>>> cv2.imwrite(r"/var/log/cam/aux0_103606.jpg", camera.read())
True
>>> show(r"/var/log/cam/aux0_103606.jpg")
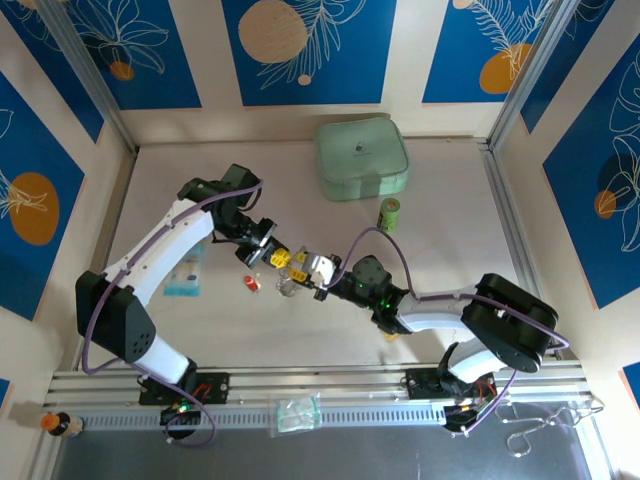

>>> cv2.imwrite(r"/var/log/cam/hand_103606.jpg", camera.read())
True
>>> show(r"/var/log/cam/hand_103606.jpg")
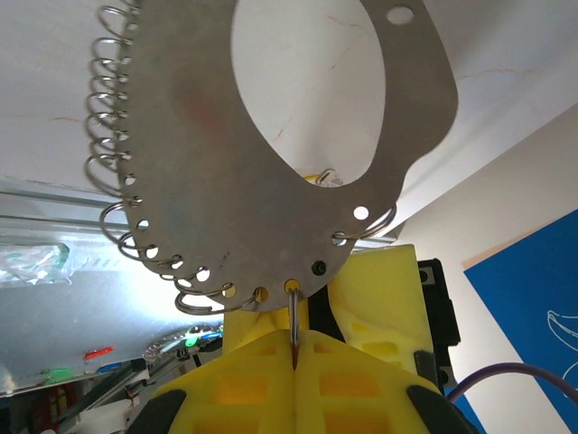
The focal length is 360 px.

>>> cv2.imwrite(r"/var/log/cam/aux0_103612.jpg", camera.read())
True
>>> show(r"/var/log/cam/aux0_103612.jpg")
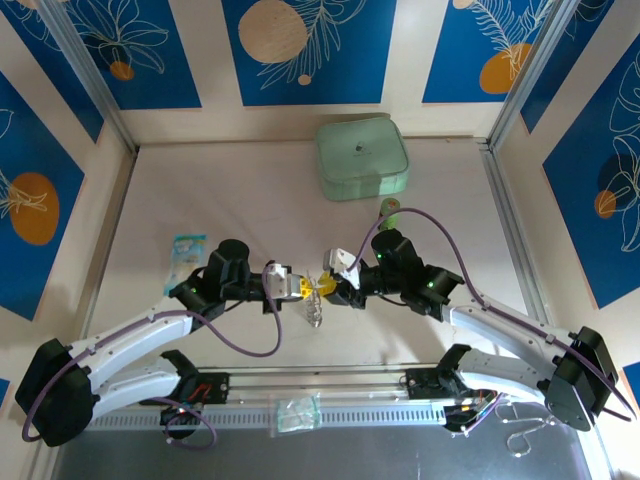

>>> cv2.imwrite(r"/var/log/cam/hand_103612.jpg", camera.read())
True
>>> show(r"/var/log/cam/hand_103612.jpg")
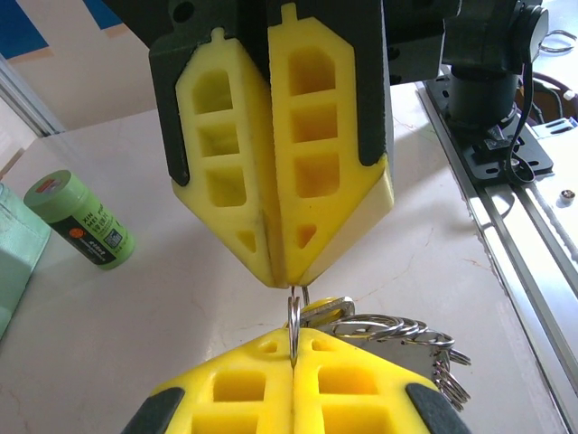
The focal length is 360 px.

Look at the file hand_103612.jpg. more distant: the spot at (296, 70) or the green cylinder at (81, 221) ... the green cylinder at (81, 221)
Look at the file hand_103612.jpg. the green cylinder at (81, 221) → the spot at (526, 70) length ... 0.428 m
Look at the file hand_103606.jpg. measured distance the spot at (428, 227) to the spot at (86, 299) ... 0.625 m
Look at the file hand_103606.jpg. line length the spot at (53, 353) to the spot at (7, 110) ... 0.484 m
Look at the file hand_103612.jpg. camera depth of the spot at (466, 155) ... 0.355 m
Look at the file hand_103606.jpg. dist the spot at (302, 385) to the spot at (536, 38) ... 0.433 m
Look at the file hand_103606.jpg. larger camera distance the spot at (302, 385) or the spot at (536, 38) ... the spot at (536, 38)
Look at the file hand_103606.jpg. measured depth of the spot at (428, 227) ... 0.738 m
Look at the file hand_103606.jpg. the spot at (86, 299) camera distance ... 0.443 m
